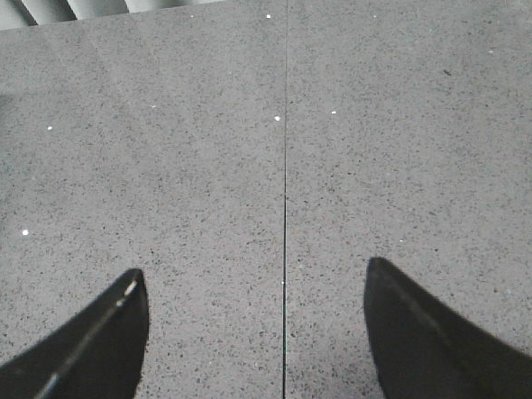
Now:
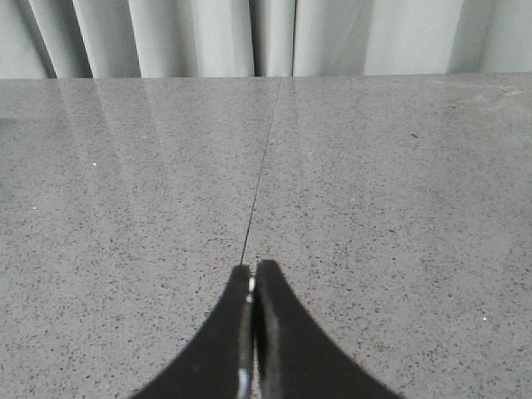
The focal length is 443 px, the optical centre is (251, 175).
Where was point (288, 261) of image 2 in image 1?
[330, 263]
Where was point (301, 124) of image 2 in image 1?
[320, 68]
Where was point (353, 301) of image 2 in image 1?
hidden
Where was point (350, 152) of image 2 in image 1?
[378, 106]
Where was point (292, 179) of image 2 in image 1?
[320, 152]
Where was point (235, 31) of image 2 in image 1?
out of view
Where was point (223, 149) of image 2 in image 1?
[240, 115]
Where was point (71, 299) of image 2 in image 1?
hidden
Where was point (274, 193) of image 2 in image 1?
[304, 173]
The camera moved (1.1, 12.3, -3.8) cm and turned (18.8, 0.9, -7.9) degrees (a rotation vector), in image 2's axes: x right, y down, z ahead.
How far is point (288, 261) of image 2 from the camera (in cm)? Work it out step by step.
Same point in image 1: (330, 263)
Lens distortion: small
With the camera's turn undone = (330, 263) rotated by (-18.8, -0.9, 7.9) degrees = (308, 442)
Shift in y = 442 - 261 = 181 px
Pixels from centre = 442 - 175 = 267 px
Depth = (focal length × move down - pixels from centre × move ahead) / shift = (443 × 12.3 - 267 × (-3.8)) / 181 = (5448.9 - (-1014.6)) / 181 = 6463.5 / 181 = 35.7 cm
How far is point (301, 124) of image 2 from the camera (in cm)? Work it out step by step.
Same point in image 1: (320, 68)
Lens distortion: small
With the camera's turn undone = (320, 68) rotated by (-18.8, -0.9, 7.9) degrees = (315, 225)
Shift in y = 225 - 124 = 101 px
Pixels from centre = 225 - 175 = 50 px
Depth = (focal length × move down - pixels from centre × move ahead) / shift = (443 × 12.3 - 50 × (-3.8)) / 101 = (5448.9 - (-190)) / 101 = 5638.9 / 101 = 55.8 cm
